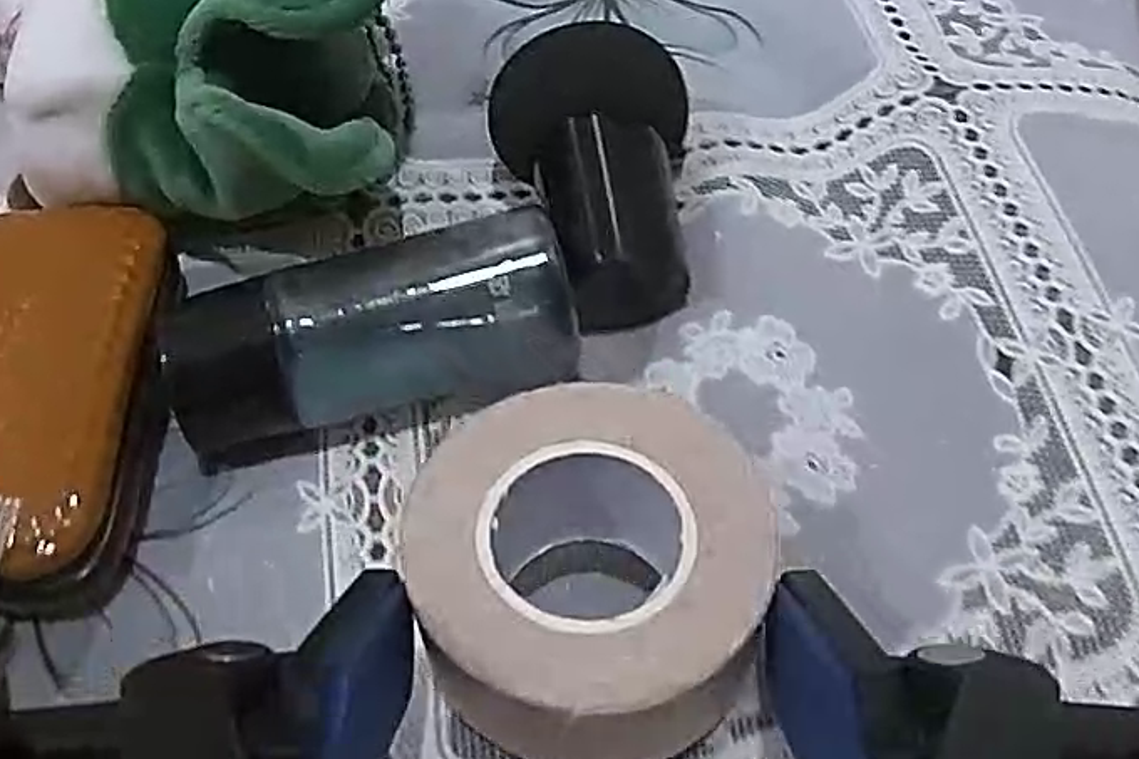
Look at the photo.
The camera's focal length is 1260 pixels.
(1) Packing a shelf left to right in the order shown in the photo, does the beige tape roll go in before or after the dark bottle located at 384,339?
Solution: after
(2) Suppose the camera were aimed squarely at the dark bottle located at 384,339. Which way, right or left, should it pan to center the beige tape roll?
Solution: right
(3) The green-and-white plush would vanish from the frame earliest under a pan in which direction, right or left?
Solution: right
